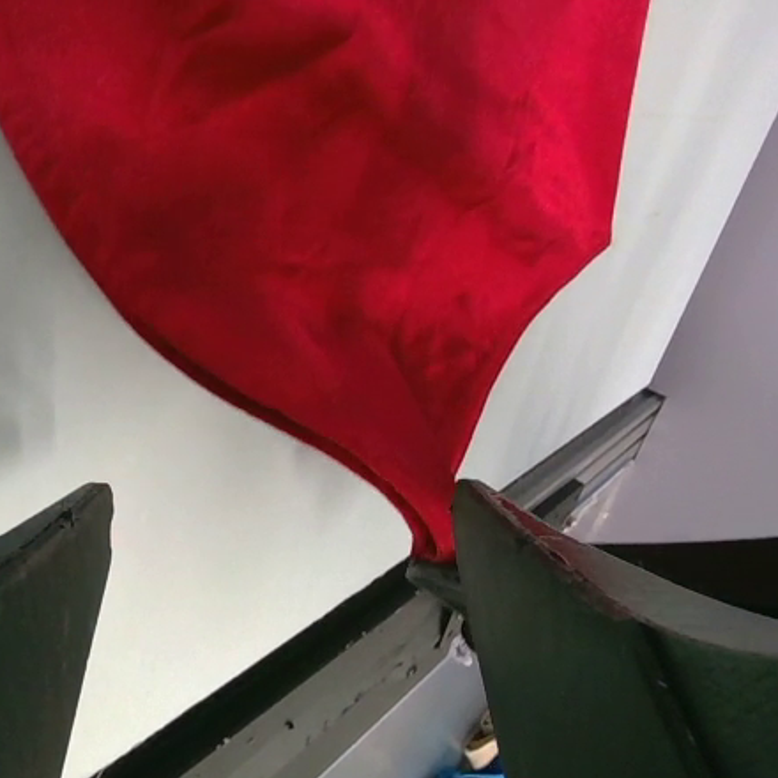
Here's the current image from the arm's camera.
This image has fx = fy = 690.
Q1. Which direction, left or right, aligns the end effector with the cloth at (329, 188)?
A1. Right

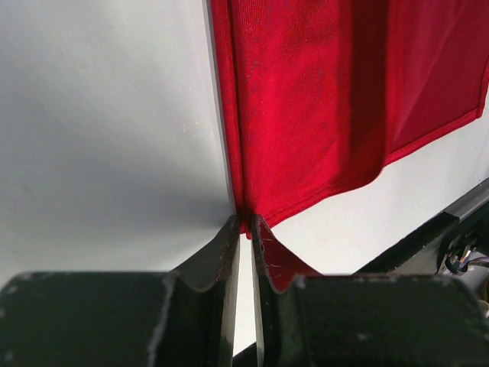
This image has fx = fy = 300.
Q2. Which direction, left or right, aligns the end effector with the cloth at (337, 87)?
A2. Right

